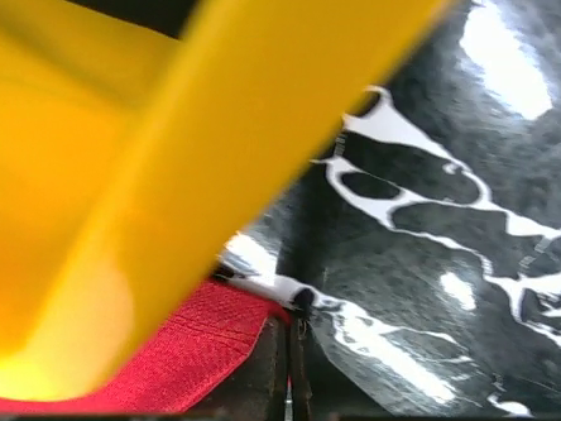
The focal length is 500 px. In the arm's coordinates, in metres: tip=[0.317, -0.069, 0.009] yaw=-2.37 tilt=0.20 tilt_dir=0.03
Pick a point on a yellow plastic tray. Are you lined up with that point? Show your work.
Yellow plastic tray: at (57, 209)
Where the gripper would land: (290, 322)
Offset right in the picture ≈ -0.030 m
Offset up in the picture ≈ 0.070 m
Picture right, in the arm's axes = (cos(yaw), sin(yaw)) = (cos(-2.37), sin(-2.37)) = (-0.717, -0.697)
Picture up, in the arm's axes = (-sin(yaw), cos(yaw)) = (0.697, -0.717)
Move = offset right × picture right + offset up × picture up = -0.030 × (-0.717, -0.697) + 0.070 × (0.697, -0.717) = (0.070, -0.029) m
Goal = tip + move = (0.317, -0.069) + (0.070, -0.029) = (0.387, -0.098) m
Length of the move = √(0.070² + (-0.029)²) = 0.076 m
Lined up (within 0.02 m)? 0.076 ≥ 0.02, so no
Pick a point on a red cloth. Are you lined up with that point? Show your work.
Red cloth: at (209, 335)
Where the gripper would land: (290, 322)
Offset right in the picture ≈ -0.025 m
Offset up in the picture ≈ -0.004 m
Picture right, in the arm's axes = (cos(yaw), sin(yaw)) = (cos(-2.37), sin(-2.37)) = (-0.717, -0.697)
Picture up, in the arm's axes = (-sin(yaw), cos(yaw)) = (0.697, -0.717)
Move = offset right × picture right + offset up × picture up = -0.025 × (-0.717, -0.697) + (-0.004) × (0.697, -0.717) = (0.015, 0.020) m
Goal = tip + move = (0.317, -0.069) + (0.015, 0.020) = (0.332, -0.049) m
Length of the move = √(0.015² + 0.020²) = 0.025 m
Lined up (within 0.02 m)? 0.025 ≥ 0.02, so no
